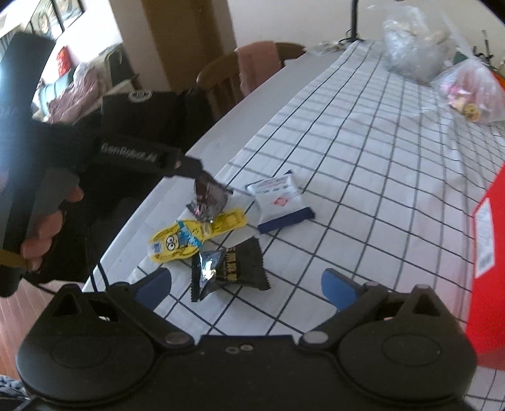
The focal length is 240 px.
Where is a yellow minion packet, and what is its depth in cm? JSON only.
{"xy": [179, 242], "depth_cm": 26.0}
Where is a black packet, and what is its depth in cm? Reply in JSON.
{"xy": [239, 264], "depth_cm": 20.8}
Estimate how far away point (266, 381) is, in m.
0.043
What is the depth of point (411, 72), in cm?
45.3
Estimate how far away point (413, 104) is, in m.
0.390
